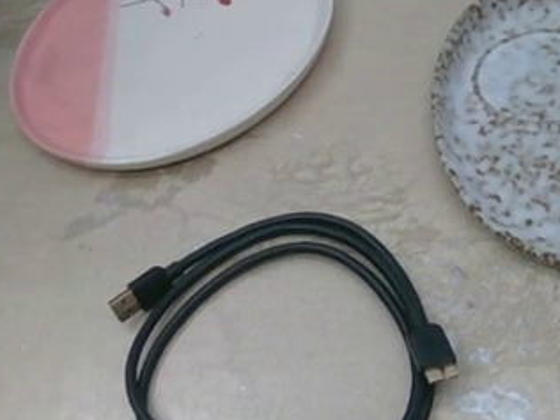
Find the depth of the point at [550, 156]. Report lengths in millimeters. 365 millimeters
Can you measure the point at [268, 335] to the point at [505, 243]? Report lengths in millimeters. 114 millimeters
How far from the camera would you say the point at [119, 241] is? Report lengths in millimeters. 405 millimeters
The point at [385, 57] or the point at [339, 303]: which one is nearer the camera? the point at [339, 303]
